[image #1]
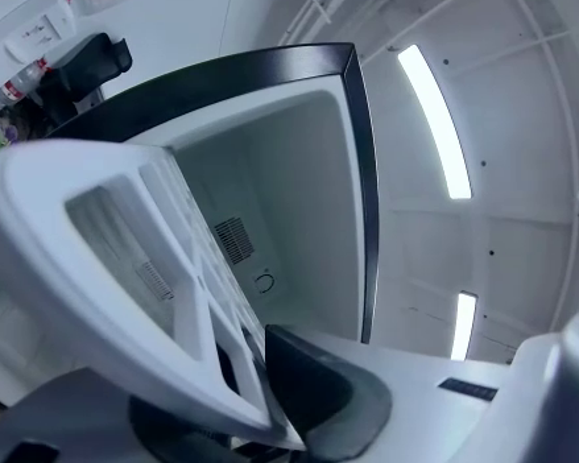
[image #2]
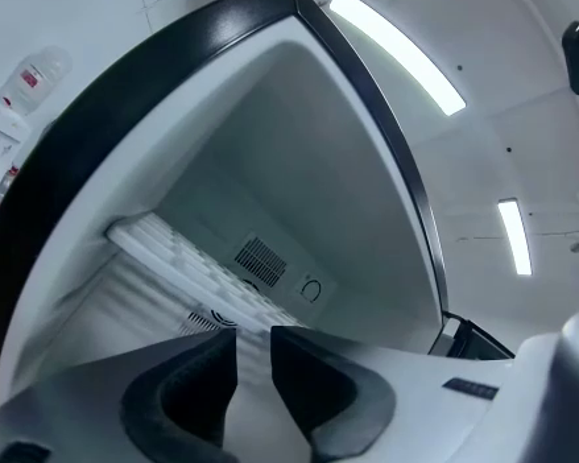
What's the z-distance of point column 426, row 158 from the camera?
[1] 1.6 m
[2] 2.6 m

[2] 2.6 m

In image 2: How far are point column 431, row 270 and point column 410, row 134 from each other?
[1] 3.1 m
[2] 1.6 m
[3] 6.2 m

[1] 3.1 m

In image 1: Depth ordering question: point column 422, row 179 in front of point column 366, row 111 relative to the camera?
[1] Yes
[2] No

[2] No

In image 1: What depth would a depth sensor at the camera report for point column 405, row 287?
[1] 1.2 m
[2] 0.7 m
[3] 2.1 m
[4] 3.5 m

[4] 3.5 m

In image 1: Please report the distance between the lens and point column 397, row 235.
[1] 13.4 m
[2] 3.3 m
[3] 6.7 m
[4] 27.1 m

[2] 3.3 m

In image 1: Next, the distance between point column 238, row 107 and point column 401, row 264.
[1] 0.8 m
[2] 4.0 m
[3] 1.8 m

[2] 4.0 m

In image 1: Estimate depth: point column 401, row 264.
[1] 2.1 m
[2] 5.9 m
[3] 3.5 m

[3] 3.5 m

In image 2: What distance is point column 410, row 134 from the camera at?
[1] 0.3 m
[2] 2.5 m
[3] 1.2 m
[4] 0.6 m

[2] 2.5 m

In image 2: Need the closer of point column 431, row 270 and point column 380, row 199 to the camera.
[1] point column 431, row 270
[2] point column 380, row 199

[2] point column 380, row 199

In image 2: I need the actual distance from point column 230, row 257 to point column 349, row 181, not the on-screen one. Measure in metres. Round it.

0.2 m

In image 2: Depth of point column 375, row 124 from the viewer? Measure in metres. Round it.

0.1 m

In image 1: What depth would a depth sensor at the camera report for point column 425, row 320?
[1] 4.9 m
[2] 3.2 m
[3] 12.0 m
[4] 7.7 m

[2] 3.2 m

